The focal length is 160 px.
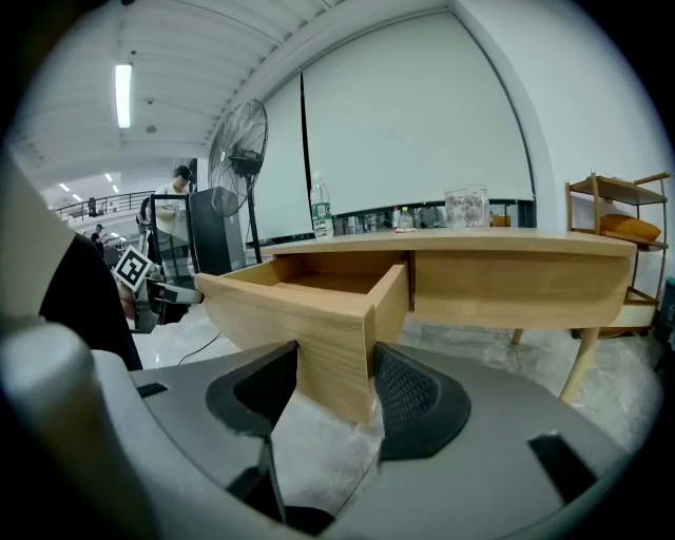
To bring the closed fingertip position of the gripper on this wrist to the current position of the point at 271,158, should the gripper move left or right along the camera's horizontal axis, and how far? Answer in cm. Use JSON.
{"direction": "left", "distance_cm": 80.4}

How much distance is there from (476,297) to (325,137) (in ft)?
5.32

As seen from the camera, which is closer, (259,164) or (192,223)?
(259,164)

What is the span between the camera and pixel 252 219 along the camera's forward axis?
0.94 meters

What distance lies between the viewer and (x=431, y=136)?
2.588 feet

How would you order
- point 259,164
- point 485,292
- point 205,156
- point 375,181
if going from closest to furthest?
1. point 485,292
2. point 259,164
3. point 375,181
4. point 205,156

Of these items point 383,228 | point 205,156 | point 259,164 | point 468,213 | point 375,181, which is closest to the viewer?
point 468,213

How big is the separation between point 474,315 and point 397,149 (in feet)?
3.96

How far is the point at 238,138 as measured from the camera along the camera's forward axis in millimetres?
767

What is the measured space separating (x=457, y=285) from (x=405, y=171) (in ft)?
3.55

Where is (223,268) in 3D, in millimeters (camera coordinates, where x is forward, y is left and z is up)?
(1314, 1086, -13)

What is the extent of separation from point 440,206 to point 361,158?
69.4 centimetres

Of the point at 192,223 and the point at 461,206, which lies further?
the point at 192,223

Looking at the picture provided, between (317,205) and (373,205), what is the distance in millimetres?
786

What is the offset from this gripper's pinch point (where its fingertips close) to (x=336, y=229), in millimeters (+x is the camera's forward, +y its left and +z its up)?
(1358, 3, 407)

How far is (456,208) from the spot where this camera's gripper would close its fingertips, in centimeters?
32.1

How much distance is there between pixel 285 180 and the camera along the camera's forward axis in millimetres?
1592

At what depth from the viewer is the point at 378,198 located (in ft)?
3.67

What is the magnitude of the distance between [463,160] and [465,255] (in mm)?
1070

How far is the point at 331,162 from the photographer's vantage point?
1.25 m

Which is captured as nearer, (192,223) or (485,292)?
(485,292)

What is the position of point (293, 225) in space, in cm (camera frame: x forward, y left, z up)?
(167.2, 48.3, 45.8)

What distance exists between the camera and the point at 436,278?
0.660ft

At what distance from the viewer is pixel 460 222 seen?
250 millimetres

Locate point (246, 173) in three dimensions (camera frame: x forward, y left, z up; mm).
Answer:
(860, 594, 607)

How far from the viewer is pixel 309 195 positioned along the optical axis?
4.776ft
